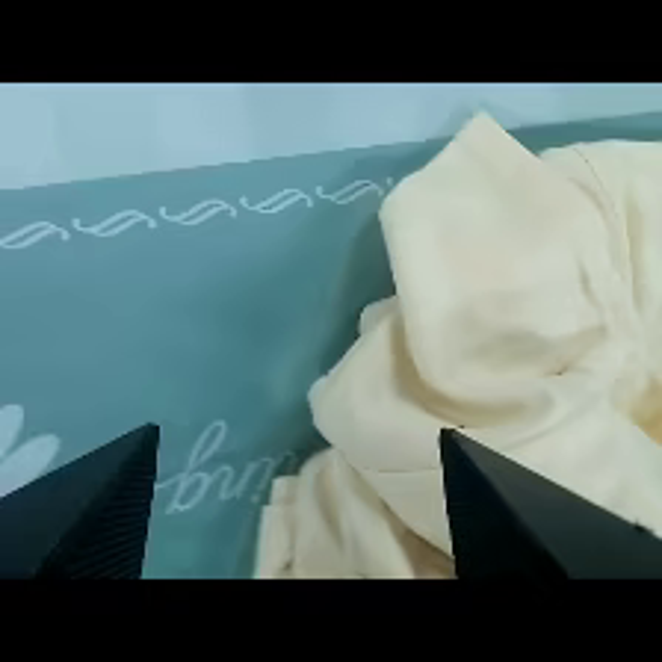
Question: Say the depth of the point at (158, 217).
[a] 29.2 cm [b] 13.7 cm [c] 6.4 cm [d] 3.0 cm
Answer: a

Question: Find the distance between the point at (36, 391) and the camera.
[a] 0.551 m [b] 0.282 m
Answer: b

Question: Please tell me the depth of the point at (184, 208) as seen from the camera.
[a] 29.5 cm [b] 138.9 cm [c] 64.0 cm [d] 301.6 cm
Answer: a

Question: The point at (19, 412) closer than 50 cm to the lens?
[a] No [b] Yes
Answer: b

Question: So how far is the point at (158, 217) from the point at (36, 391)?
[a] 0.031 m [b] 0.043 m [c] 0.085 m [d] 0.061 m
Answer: c

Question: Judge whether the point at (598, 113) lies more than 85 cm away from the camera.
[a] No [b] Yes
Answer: a

